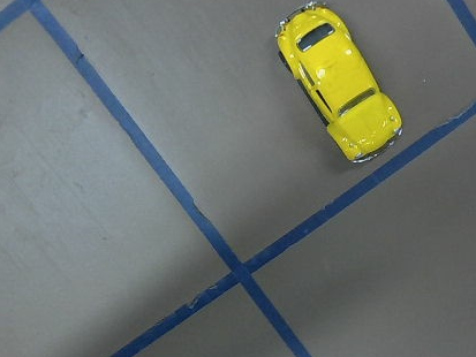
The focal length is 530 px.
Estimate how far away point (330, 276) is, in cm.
40.6
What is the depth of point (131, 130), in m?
0.382
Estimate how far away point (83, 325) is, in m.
0.402
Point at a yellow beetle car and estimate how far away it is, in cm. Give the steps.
Position in the image: (360, 116)
Opposite edges: (293, 11), (383, 150)
Span in the image = sqrt((383 - 293)^2 + (150 - 11)^2) = 166 px
True span ≈ 11.4 cm
Distance = focal length * true span / span in the image = 530 * 11.4 / 166 = 36.4 cm
